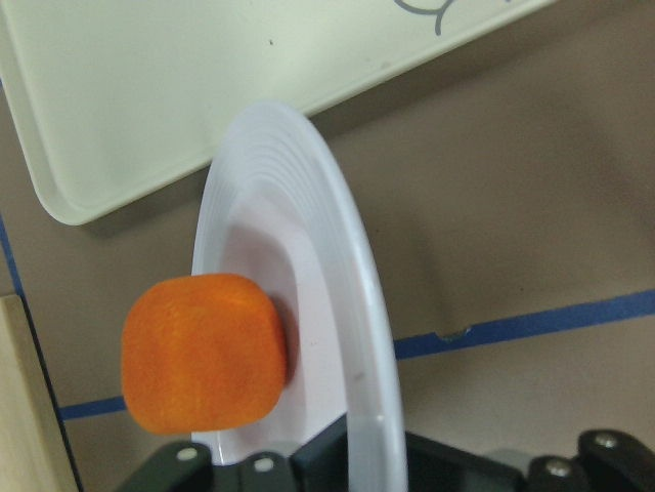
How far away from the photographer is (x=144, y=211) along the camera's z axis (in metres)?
0.289

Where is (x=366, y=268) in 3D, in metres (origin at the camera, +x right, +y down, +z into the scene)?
(0.012, 0.007, 0.147)

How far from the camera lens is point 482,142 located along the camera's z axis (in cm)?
20.6

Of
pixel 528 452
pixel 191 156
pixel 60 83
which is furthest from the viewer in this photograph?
pixel 60 83

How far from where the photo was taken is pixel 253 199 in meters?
0.233

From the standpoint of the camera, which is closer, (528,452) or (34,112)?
(528,452)

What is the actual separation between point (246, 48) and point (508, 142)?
13.9 cm

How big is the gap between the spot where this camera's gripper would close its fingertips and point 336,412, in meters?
0.067

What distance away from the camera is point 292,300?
246mm

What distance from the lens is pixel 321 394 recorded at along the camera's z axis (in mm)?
230

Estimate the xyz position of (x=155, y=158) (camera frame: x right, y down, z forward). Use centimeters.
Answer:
(-10.2, -5.1, 27.8)

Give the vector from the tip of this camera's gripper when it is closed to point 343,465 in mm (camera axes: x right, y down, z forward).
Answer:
(-8, -5, -47)

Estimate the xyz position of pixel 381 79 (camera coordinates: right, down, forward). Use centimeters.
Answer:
(2.4, -7.6, 21.7)

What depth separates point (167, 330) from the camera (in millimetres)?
224

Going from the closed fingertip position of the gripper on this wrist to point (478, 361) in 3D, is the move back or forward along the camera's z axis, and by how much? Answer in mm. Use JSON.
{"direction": "forward", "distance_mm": 55}

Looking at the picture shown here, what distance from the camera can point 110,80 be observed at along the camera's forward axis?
0.285 m

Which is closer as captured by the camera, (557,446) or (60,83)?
(557,446)

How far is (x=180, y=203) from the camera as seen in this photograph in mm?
278

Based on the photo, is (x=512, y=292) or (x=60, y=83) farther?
(x=60, y=83)

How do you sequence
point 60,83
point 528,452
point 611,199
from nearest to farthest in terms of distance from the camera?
1. point 611,199
2. point 528,452
3. point 60,83

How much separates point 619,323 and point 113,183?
280 mm

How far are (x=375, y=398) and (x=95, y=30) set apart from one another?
0.283 m

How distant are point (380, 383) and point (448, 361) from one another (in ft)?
0.380

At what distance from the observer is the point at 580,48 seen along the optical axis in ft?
0.613

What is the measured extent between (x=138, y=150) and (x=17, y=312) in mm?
167

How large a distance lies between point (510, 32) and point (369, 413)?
0.166m

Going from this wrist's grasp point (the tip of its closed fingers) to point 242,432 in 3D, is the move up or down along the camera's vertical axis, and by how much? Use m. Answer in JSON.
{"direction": "down", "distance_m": 0.042}
